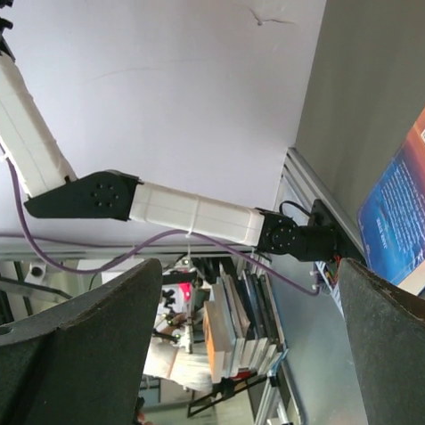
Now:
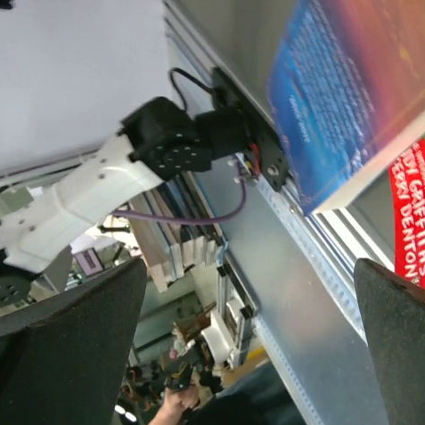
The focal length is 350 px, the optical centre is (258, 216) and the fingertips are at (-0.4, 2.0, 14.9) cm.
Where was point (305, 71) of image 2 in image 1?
[390, 202]
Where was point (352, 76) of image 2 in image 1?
[422, 205]
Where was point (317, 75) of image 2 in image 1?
[399, 204]
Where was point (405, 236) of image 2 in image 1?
out of view
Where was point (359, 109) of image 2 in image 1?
out of view
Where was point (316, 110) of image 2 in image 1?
[395, 226]
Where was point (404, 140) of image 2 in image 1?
out of view
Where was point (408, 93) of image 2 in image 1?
out of view
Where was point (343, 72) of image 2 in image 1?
[416, 202]
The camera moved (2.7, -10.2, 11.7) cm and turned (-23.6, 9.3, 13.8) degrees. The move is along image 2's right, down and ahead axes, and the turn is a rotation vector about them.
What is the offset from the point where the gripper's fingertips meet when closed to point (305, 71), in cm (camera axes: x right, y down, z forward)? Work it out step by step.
In image 1: (390, 202)
Lens distortion: small
With the camera's turn undone = (390, 202) rotated by (23.6, -9.3, -13.8) degrees = (314, 23)
Shift in y = 23 - 71 = -48 px
Pixels from centre = 23 - 216 = -193 px
Depth = (focal length * move down - pixels from centre * move ahead) / shift = (350 * (-10.2) - (-193) * 11.7) / (-48) = (-3570 - (-2258.1)) / (-48) = -1311.9 / (-48) = 27.3 cm
Right of the camera = (x - centre x) * depth / focal length = (305 - 258) * 27.3 / 350 = 3.7 cm
Down from the camera = (y - centre y) * depth / focal length = (71 - 216) * 27.3 / 350 = -11.3 cm
From the fingertips = (right, down, depth) - fingertips = (3.7, -11.3, 27.3) - (-0.4, 2.0, 14.9) = (4.1, -13.3, 12.4) cm
Would closing now pinch that exact spot? no
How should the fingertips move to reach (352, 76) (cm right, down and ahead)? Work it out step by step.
In image 1: (422, 205)
Lens distortion: small
With the camera's turn undone = (422, 205) rotated by (23.6, -9.3, -13.8) degrees = (347, 20)
Shift in y = 20 - 76 = -56 px
Pixels from centre = 20 - 216 = -196 px
Depth = (focal length * move down - pixels from centre * move ahead) / shift = (350 * (-10.2) - (-196) * 11.7) / (-56) = (-3570 - (-2293.2)) / (-56) = -1276.8 / (-56) = 22.8 cm
Right of the camera = (x - centre x) * depth / focal length = (352 - 258) * 22.8 / 350 = 6.1 cm
Down from the camera = (y - centre y) * depth / focal length = (76 - 216) * 22.8 / 350 = -9.1 cm
From the fingertips = (right, down, depth) - fingertips = (6.1, -9.1, 22.8) - (-0.4, 2.0, 14.9) = (6.5, -11.1, 7.9) cm
Would closing now pinch that exact spot? no
